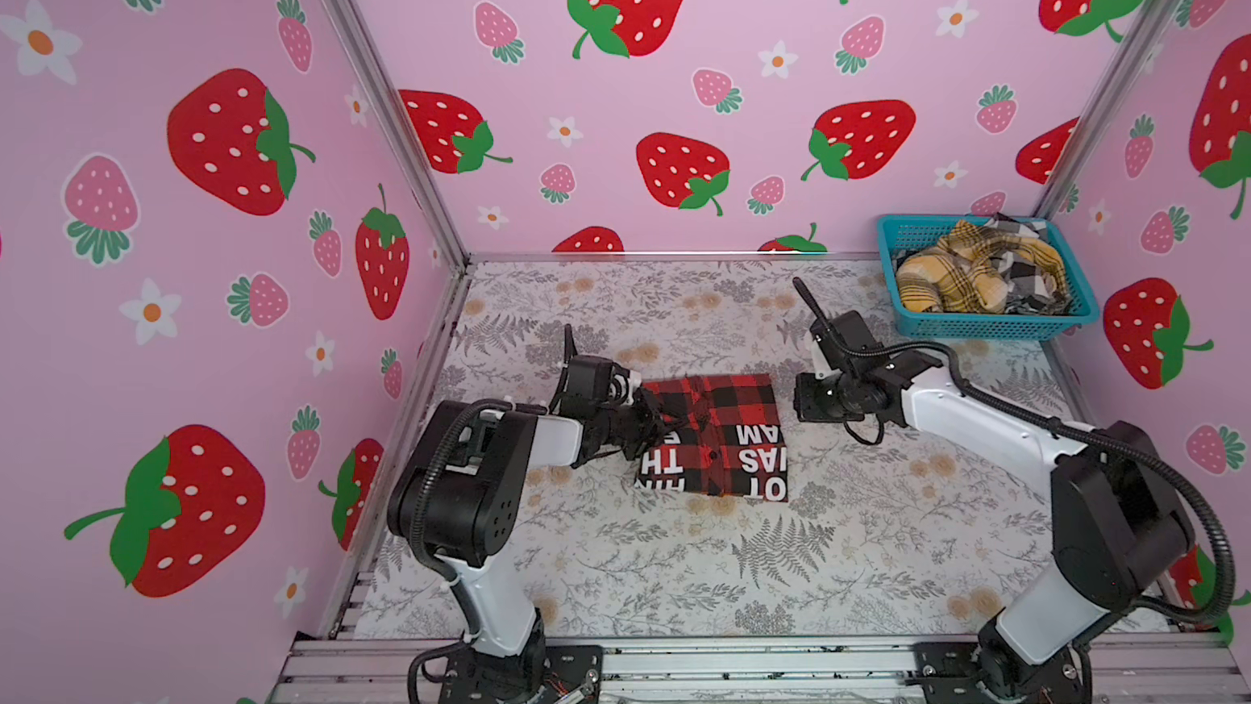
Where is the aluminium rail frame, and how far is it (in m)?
(845, 697), 0.742 m
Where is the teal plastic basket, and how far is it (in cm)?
(948, 272), 106.1 cm
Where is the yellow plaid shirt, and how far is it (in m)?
(970, 271), 1.076 m
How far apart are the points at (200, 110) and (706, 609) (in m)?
0.853
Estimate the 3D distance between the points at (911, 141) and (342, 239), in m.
0.957
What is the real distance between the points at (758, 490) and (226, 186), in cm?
78.2
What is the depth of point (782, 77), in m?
0.978
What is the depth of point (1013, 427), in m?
0.530
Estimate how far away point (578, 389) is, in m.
0.802
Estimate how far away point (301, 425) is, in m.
0.795
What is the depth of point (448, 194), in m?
1.135
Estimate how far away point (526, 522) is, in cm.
88.7
